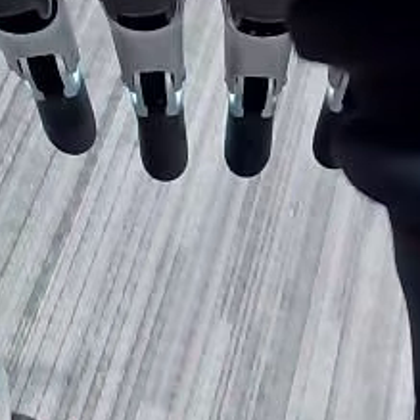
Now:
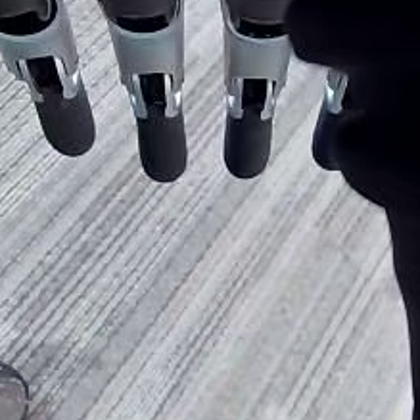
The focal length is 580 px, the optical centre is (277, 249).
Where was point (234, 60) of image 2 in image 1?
on the gripper
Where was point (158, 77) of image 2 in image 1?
on the gripper
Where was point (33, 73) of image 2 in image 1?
on the gripper
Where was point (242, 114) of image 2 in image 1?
on the gripper
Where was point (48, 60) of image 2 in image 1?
on the gripper
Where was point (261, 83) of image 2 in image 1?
on the gripper
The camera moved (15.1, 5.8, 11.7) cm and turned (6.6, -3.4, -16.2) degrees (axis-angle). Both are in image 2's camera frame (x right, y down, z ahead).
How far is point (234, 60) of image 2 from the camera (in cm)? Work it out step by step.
Same point in image 1: it moves with the camera, so can't triangulate
Depth by eye ~ 13.8 cm
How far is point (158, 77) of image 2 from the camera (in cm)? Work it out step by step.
Same point in image 1: it moves with the camera, so can't triangulate
Depth by eye ~ 15.4 cm
